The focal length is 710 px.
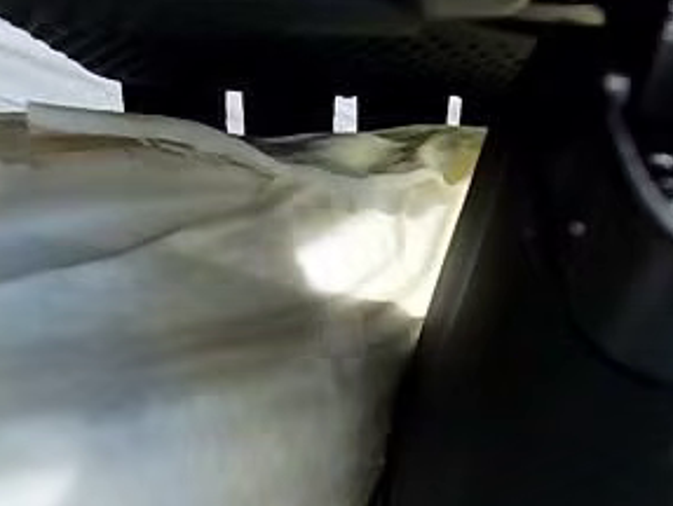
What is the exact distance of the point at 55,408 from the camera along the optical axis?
0.08 m

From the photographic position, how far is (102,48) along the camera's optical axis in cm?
7.6

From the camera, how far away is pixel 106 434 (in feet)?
0.25

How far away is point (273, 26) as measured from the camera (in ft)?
0.22

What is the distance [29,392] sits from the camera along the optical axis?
0.08 metres

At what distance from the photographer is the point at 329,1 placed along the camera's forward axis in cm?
5.9

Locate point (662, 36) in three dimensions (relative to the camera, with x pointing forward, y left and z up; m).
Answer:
(0.049, -0.023, 0.015)

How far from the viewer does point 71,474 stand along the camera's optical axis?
7.5cm

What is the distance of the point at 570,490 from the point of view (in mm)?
60

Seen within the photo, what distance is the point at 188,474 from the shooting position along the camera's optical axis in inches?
3.00
